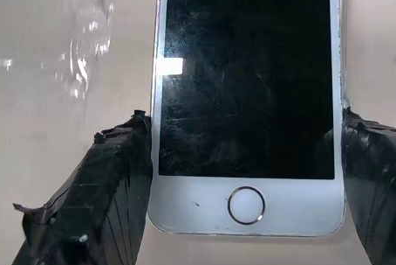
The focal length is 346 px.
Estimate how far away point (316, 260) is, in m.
0.101
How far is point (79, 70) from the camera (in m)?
0.115
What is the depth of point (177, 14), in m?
0.106
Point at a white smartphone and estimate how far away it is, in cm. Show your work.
Pixel: (248, 64)
Endpoints: (153, 65), (341, 65)
Size in pixels = 341 - 153 = 188 px
Real size: about 5.6 cm
Distance from the camera = focal length * real size / size in pixels = 346 * 5.6 / 188 = 10.3 cm
